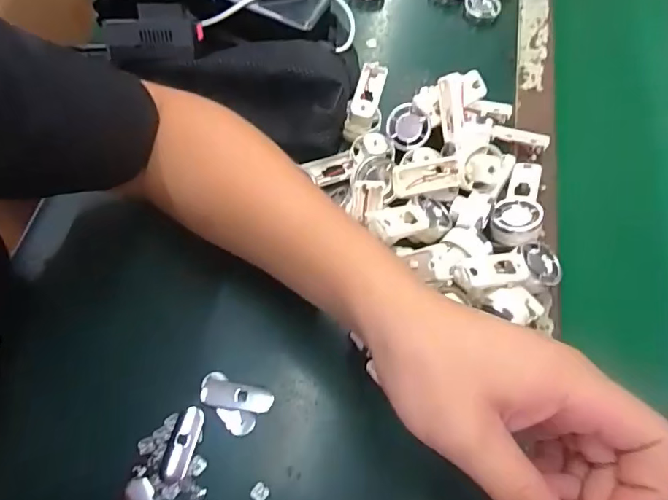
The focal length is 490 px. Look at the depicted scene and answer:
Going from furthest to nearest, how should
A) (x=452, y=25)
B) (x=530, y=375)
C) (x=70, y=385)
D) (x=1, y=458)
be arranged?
(x=452, y=25) > (x=70, y=385) > (x=1, y=458) > (x=530, y=375)

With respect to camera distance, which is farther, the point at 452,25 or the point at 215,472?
the point at 452,25

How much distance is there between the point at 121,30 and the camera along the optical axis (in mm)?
414

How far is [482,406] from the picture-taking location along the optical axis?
21.3 cm

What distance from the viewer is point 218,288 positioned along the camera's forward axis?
0.404 m

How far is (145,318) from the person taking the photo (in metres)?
0.388

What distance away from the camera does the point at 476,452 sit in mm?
213

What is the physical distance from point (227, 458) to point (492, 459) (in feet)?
0.633

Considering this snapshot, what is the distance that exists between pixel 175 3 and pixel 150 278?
24.7cm

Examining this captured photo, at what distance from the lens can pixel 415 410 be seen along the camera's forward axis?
22.3 cm

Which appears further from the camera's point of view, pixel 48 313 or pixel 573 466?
pixel 48 313

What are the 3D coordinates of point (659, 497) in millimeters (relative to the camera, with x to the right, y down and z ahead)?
(132, 101, 202)

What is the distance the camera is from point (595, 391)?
0.212m

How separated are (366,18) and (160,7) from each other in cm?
22.0

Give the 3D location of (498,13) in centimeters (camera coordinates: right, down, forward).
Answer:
(18.0, -25.9, 54.3)

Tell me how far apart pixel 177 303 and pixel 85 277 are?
8.0cm

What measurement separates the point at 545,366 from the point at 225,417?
0.221 m

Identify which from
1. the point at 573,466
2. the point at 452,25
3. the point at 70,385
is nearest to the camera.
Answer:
the point at 573,466

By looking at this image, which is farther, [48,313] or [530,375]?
[48,313]

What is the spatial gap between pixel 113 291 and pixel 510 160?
14.12 inches

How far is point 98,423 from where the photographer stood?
1.112ft

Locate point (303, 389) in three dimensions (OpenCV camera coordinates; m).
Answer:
(-0.023, 0.104, 0.357)

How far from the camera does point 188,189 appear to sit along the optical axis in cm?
32.5
